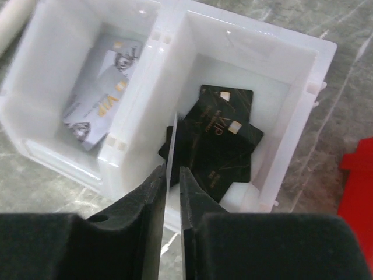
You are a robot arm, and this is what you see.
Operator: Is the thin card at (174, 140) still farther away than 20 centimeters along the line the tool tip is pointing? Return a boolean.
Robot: False
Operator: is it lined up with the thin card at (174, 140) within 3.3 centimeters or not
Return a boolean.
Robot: False
